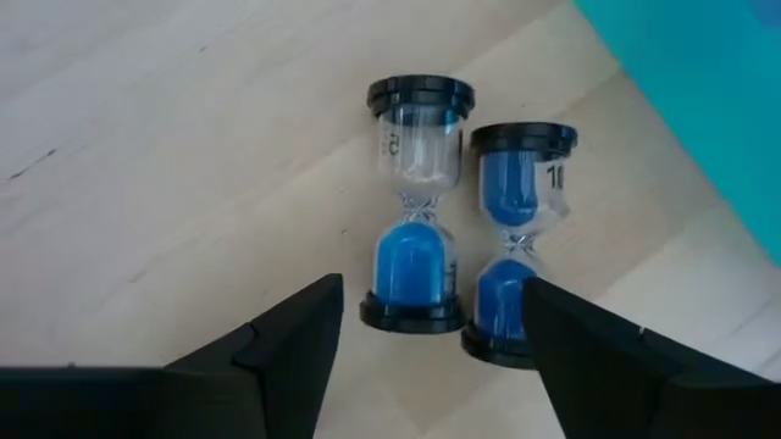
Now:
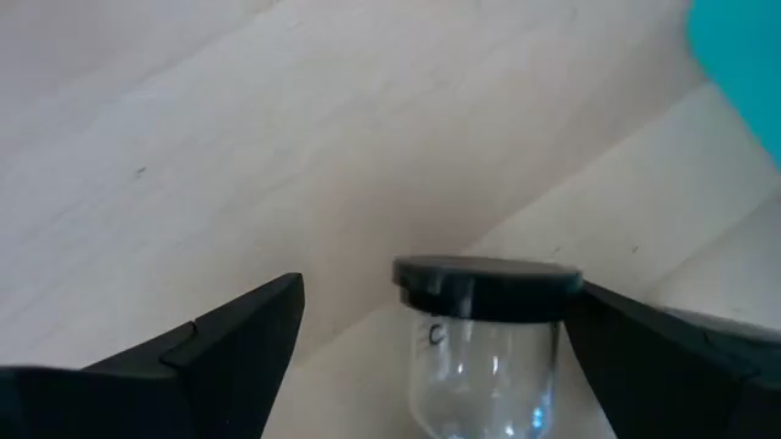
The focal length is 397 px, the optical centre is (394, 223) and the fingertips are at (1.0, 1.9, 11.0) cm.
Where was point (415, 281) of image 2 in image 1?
[382, 87]
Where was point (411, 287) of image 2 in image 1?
[379, 95]
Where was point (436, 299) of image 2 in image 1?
[389, 94]
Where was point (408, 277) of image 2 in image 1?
[377, 91]
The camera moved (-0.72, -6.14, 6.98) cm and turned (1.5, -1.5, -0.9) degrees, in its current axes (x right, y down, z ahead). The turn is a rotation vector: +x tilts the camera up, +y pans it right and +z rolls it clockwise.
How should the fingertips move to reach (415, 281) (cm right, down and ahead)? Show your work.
Match in image 1: (382, 87)
Lens distortion: small
Without the rotation = (382, 87) rotated by (-1.5, 1.5, 0.9) degrees = (394, 98)
Disparity in y = 98 - 281 = -183 px
Pixels from centre = 98 - 223 = -125 px
Depth = (focal length * move down - pixels from centre * move ahead) / disparity = (397 * (-6.14) - (-125) * 6.98) / (-183) = (-2437.58 - (-872.5)) / (-183) = -1565.08 / (-183) = 8.6 cm
Right of the camera = (x - centre x) * depth / focal length = (415 - 394) * 8.6 / 397 = 0.5 cm
Down from the camera = (y - centre y) * depth / focal length = (281 - 223) * 8.6 / 397 = 1.3 cm
From the fingertips = (right, down, depth) - fingertips = (0.5, 1.3, 8.6) - (1.0, 1.9, 11.0) = (-0.5, -0.6, -2.4) cm
Between the fingers? maybe
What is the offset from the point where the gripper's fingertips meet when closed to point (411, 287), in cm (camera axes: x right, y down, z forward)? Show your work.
Match in image 1: (379, 95)
Lens distortion: small
Without the rotation = (379, 95) rotated by (-1.5, 1.5, 0.9) degrees = (391, 106)
Disparity in y = 106 - 287 = -181 px
Pixels from centre = 106 - 223 = -117 px
Depth = (focal length * move down - pixels from centre * move ahead) / disparity = (397 * (-6.14) - (-117) * 6.98) / (-181) = (-2437.58 - (-816.66)) / (-181) = -1620.92 / (-181) = 9.0 cm
Right of the camera = (x - centre x) * depth / focal length = (411 - 394) * 9.0 / 397 = 0.4 cm
Down from the camera = (y - centre y) * depth / focal length = (287 - 223) * 9.0 / 397 = 1.5 cm
From the fingertips = (right, down, depth) - fingertips = (0.4, 1.5, 9.0) - (1.0, 1.9, 11.0) = (-0.6, -0.4, -2.0) cm
Between the fingers? maybe
